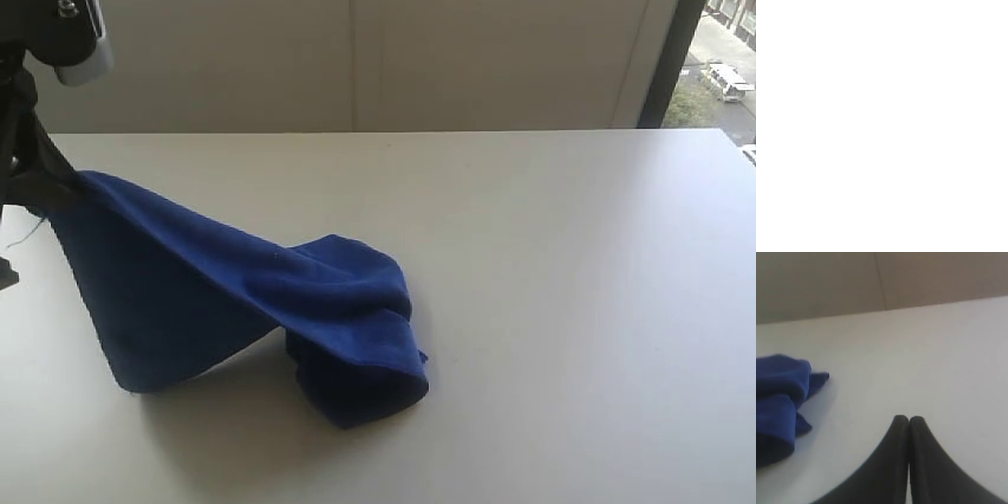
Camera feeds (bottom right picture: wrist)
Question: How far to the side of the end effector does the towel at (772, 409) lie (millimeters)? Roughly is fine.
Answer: left: 179

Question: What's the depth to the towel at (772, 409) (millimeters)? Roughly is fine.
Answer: 347

